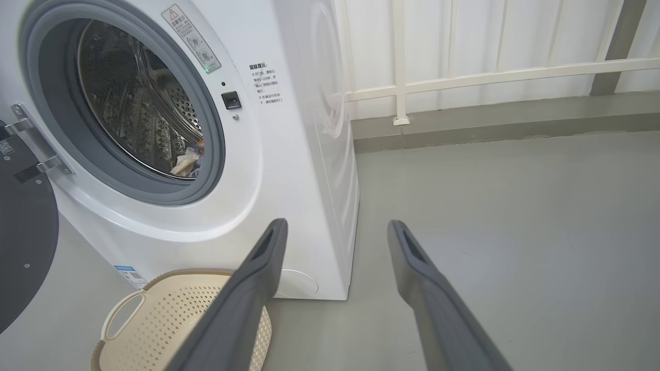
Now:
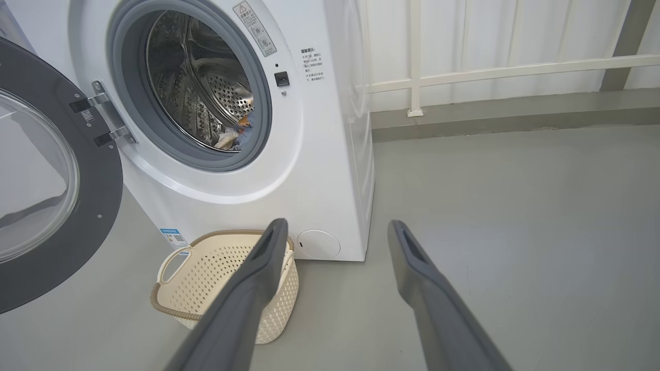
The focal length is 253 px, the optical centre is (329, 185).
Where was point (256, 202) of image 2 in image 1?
[216, 239]
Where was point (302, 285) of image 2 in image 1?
[276, 327]
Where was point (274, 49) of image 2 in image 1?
[218, 64]
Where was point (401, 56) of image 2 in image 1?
[385, 61]
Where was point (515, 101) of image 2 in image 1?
[505, 107]
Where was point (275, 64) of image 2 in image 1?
[221, 83]
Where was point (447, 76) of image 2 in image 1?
[434, 82]
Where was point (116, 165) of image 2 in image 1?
[47, 203]
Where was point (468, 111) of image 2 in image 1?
[457, 118]
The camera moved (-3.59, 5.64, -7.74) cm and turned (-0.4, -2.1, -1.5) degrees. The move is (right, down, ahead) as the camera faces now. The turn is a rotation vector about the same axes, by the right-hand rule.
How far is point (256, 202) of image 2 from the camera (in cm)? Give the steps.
Same point in image 1: (216, 239)
Lens distortion: small
With the camera's turn undone = (216, 239) rotated by (0.4, 2.1, 1.5) degrees = (226, 234)
Disparity in y = 234 - 202 = 32 px
Pixels from centre = 234 - 185 = 49 px
Depth = (focal length * move down - pixels from centre * move ahead) / disparity = (253 * 5.64 - 49 * (-7.74)) / 32 = (1426.92 - (-379.26)) / 32 = 1806.18 / 32 = 56.4 cm
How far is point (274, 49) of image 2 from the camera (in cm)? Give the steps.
Same point in image 1: (218, 64)
Lens distortion: small
With the camera's turn undone = (218, 64) rotated by (0.4, 2.1, 1.5) degrees = (232, 61)
Disparity in x = 232 - 274 = -42 px
Pixels from centre = 232 - 329 = -97 px
Depth = (focal length * move right - pixels from centre * move ahead) / disparity = (253 * (-3.59) - (-97) * (-7.74)) / (-42) = (-908.27 - 750.78) / (-42) = -1659.05 / (-42) = 39.5 cm
